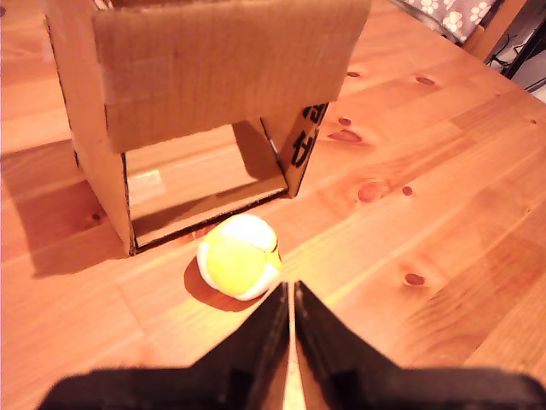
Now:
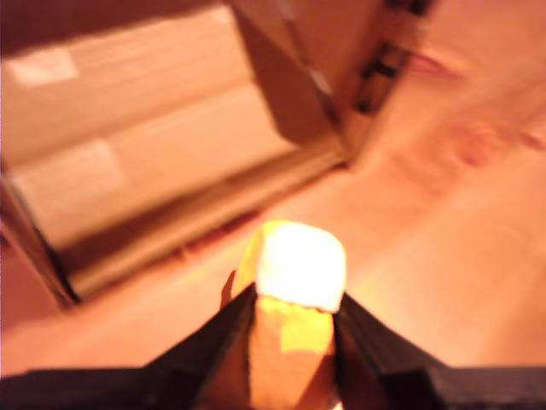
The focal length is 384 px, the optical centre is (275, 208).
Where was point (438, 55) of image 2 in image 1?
[359, 131]
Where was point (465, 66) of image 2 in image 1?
[375, 139]
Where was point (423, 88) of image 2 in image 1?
[344, 152]
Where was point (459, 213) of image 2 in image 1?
[350, 226]
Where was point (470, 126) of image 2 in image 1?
[369, 177]
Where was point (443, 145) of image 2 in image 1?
[349, 187]
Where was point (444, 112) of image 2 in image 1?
[354, 167]
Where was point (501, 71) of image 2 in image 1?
[398, 144]
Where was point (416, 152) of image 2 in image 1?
[332, 190]
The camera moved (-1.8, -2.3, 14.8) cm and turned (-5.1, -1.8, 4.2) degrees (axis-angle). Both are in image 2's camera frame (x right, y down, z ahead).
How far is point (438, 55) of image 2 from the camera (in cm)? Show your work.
Match in image 1: (359, 131)
Lens distortion: small
Without the rotation = (359, 131) rotated by (5.1, 1.8, -4.2) degrees = (366, 87)
Shift in x = 366 − 438 = -72 px
Pixels from centre = 366 − 275 = 91 px
Depth = (focal length × move right − pixels from centre × move ahead) ÷ shift = (384 × (-1.8) − 91 × 14.8) ÷ (-72) = (-691.2 − 1346.8) ÷ (-72) = -2038 ÷ (-72) = 28.3 cm
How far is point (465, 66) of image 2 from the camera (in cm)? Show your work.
Match in image 1: (375, 139)
Lens distortion: small
Without the rotation = (375, 139) rotated by (5.1, 1.8, -4.2) degrees = (383, 94)
Shift in x = 383 − 465 = -82 px
Pixels from centre = 383 − 275 = 108 px
Depth = (focal length × move right − pixels from centre × move ahead) ÷ shift = (384 × (-1.8) − 108 × 14.8) ÷ (-82) = (-691.2 − 1598.4) ÷ (-82) = -2289.6 ÷ (-82) = 27.9 cm
